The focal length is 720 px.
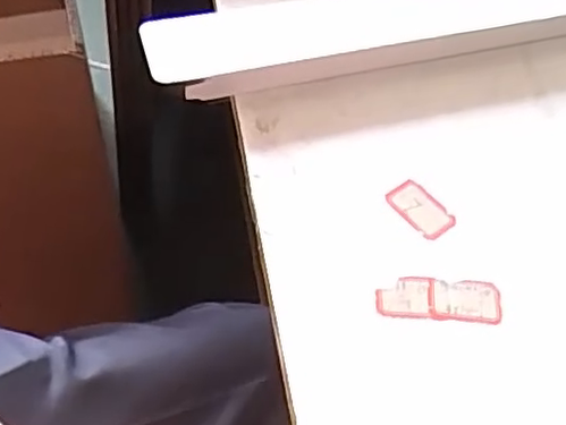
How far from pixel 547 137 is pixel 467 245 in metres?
0.092

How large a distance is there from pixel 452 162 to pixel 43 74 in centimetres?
31.2

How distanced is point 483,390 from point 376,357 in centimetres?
5.0

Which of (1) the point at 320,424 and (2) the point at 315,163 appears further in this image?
(2) the point at 315,163

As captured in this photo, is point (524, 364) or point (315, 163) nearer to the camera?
point (524, 364)

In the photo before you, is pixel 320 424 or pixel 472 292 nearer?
pixel 320 424

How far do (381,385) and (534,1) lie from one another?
271mm

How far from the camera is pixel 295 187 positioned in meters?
0.388

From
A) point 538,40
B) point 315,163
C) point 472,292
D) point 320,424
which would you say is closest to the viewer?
point 320,424

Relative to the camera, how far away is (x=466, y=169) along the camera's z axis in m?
0.393

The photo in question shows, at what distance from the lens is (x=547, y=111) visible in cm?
42.4

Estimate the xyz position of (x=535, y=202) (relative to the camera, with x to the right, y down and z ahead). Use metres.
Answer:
(0.136, -0.006, 0.385)

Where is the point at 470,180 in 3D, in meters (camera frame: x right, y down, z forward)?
(0.102, -0.017, 0.389)

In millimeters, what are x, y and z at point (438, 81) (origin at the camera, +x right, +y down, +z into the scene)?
(94, -80, 433)

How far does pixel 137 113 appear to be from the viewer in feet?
3.516

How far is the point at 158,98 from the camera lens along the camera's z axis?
3.424ft

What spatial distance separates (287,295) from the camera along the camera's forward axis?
0.350 metres

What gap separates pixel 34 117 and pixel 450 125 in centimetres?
31.9

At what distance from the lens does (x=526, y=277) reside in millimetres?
361

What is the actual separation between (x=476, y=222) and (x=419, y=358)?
8.7 cm

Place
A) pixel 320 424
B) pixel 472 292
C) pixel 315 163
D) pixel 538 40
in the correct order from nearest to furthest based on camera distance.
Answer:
pixel 320 424 < pixel 472 292 < pixel 315 163 < pixel 538 40

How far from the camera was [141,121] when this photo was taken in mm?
1082

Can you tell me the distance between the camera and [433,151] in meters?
0.399
